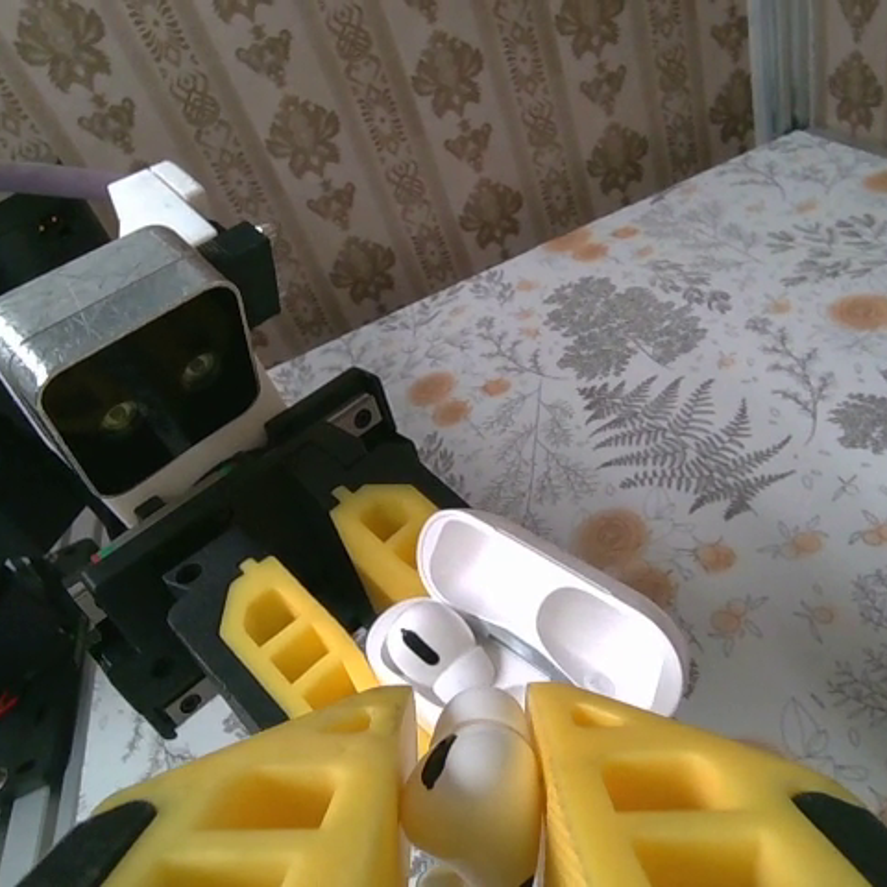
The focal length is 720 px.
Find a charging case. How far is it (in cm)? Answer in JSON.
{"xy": [610, 642], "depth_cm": 13.0}
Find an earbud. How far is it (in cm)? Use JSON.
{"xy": [433, 651], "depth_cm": 13.6}
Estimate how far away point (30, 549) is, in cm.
26.7
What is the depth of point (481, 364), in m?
0.568
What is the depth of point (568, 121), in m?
0.702
